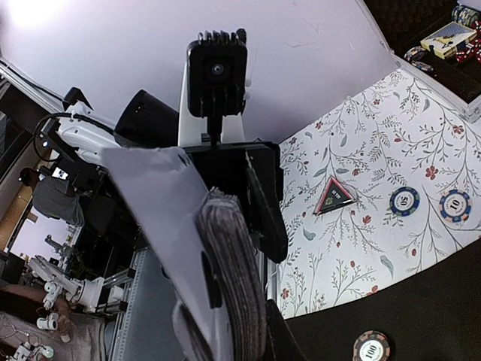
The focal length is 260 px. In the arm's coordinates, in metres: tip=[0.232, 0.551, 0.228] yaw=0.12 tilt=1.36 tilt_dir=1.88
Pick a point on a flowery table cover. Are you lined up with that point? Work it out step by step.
Flowery table cover: pixel (393, 137)
Spot straight below the gripper: (383, 342)
Gap right in the image ≈ 0.115 m
Gap up in the image ≈ 0.250 m
Image right, in the arm's axes = (cos(yaw), sin(yaw)) = (cos(0.12), sin(0.12)) = (0.993, 0.120)
Image up, in the arm's axes = (-sin(yaw), cos(yaw)) = (-0.120, 0.993)
Move = gap right × image right + gap up × image up = 0.115 × (0.993, 0.120) + 0.250 × (-0.120, 0.993) = (0.084, 0.262) m
New position = tip + move = (0.232, 0.551) + (0.084, 0.262) = (0.316, 0.813) m
Length of the move = √(0.084² + 0.262²) = 0.275 m
Lined up (within 0.02 m)? 0.275 ≥ 0.02, so no
